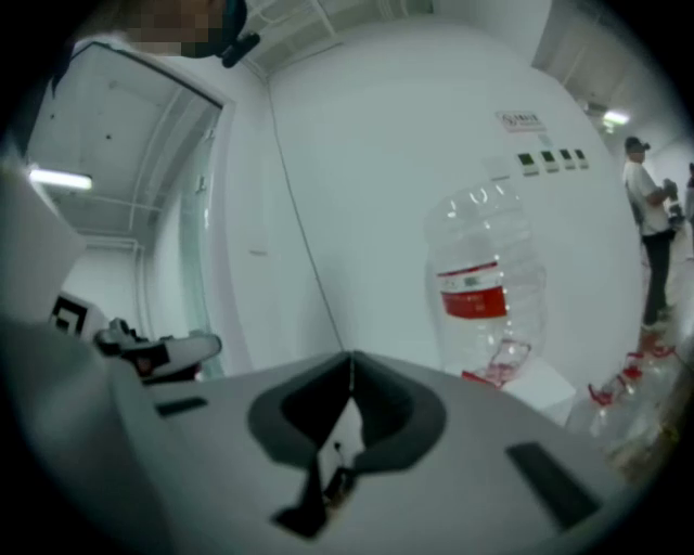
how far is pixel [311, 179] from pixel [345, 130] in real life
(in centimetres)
Roughly 25.7 cm.
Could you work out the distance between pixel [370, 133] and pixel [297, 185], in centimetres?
Roughly 36.5 cm.
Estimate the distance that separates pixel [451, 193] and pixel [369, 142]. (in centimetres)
Roughly 36.0 cm.
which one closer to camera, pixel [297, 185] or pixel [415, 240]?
Pixel [415, 240].
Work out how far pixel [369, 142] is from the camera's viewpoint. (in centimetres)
Roughly 52.6 cm.
